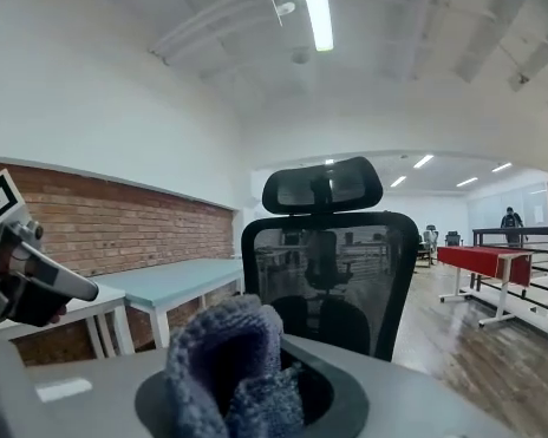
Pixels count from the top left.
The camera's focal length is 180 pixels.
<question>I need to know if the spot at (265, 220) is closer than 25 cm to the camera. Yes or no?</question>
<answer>no</answer>
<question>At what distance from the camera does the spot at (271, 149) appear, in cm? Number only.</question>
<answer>274</answer>
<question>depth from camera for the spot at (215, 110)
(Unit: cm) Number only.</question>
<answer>223</answer>
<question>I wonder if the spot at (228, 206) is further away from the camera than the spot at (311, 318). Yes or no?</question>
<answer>yes</answer>
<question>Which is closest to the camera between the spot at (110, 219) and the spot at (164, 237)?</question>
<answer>spot at (110, 219)</answer>
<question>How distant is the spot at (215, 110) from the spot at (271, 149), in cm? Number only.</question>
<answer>99</answer>
